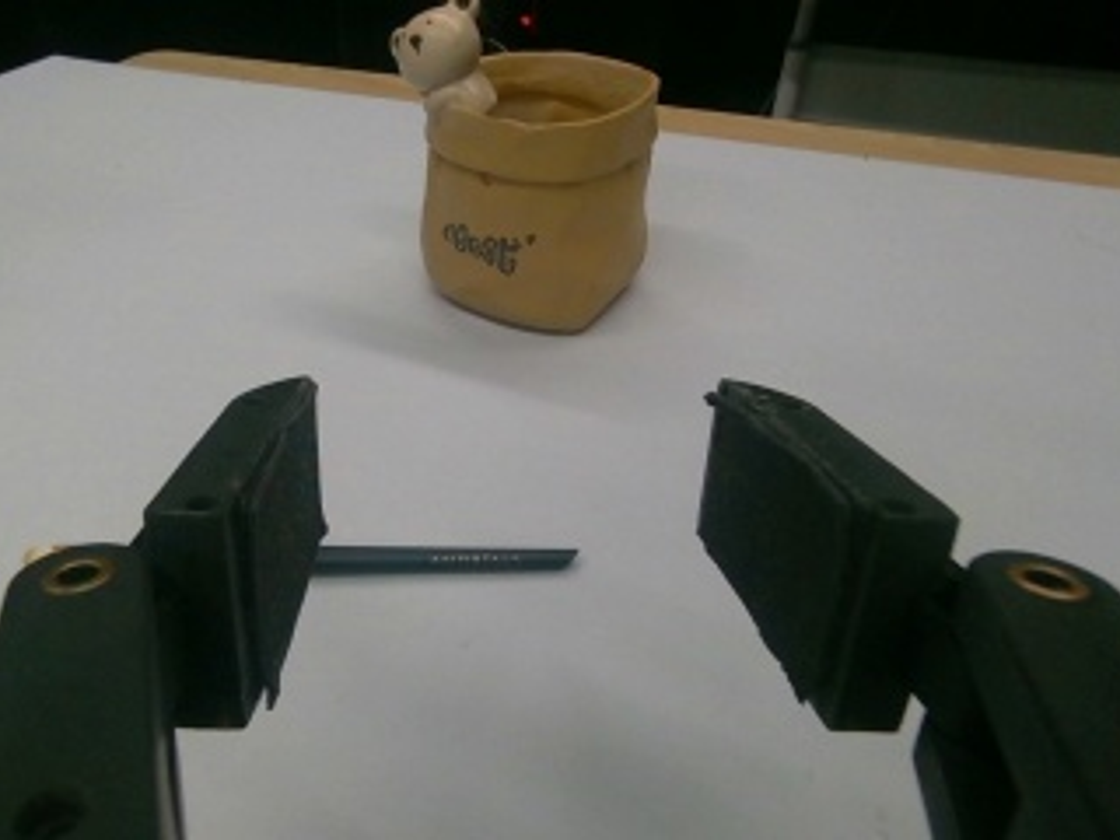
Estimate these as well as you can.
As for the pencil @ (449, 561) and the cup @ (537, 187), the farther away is the cup.
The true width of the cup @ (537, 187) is 7.4 centimetres.
